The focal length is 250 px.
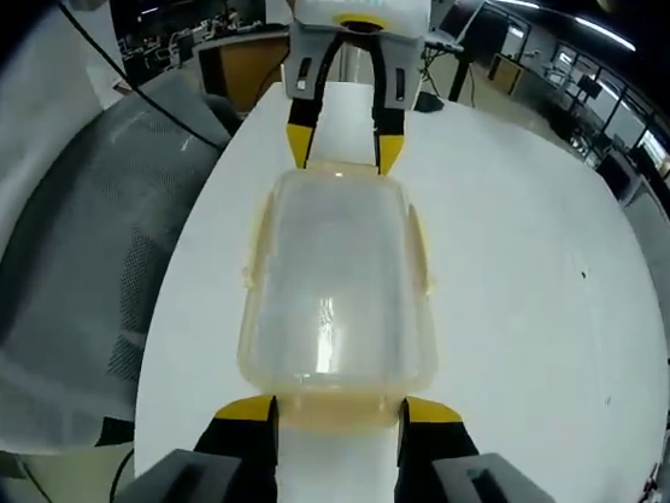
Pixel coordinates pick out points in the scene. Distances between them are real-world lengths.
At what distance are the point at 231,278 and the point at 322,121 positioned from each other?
0.32 metres

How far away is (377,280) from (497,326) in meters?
0.15

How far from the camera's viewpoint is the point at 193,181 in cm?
32.3

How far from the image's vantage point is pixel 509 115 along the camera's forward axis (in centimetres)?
237.3

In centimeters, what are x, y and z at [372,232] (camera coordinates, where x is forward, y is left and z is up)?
(22.6, -3.4, 1.7)

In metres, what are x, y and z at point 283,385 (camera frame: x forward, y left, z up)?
(0.154, 0.035, -0.091)

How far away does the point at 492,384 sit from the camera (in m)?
0.19

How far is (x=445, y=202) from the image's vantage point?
31.2cm

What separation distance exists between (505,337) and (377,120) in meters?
0.24

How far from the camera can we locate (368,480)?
143 millimetres

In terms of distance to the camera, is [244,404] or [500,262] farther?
[500,262]

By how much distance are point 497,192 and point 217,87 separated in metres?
2.32

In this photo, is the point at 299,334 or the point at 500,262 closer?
the point at 299,334

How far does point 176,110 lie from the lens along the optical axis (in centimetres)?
28.3

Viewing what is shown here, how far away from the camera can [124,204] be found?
226 millimetres

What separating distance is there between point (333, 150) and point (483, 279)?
0.27 m

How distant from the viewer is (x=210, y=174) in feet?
1.15

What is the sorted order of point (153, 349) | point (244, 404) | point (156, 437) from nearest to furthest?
point (244, 404)
point (156, 437)
point (153, 349)

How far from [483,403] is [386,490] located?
121mm

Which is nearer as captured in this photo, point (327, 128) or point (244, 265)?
point (244, 265)

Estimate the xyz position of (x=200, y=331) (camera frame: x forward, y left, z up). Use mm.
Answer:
(207, 127, -72)

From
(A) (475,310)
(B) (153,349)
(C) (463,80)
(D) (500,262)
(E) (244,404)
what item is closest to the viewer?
(E) (244,404)

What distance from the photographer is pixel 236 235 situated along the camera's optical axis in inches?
10.48
